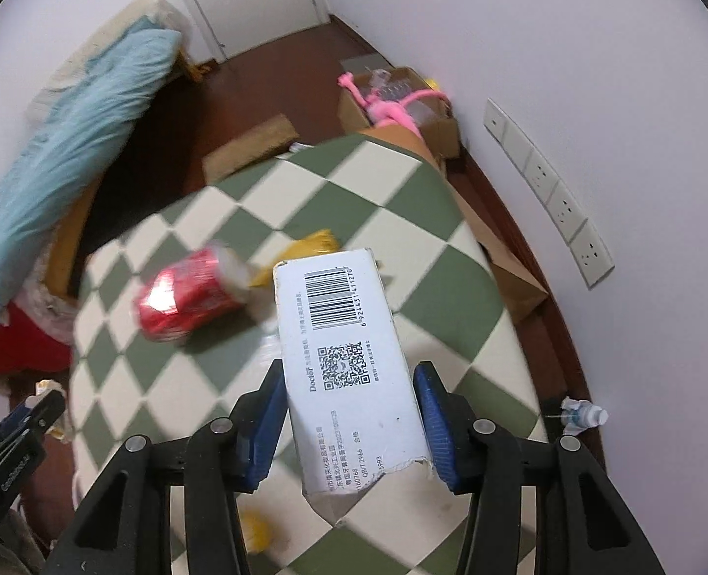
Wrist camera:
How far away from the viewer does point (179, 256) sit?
Its depth is about 0.324 metres.
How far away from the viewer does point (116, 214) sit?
Its depth is about 1.127 metres.
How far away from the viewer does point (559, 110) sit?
Its depth is about 0.347 metres.
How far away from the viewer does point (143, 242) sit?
Its depth is about 0.354 metres.
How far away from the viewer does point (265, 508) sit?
Its depth is about 0.200 metres.
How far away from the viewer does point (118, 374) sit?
Its depth is about 0.277 metres.
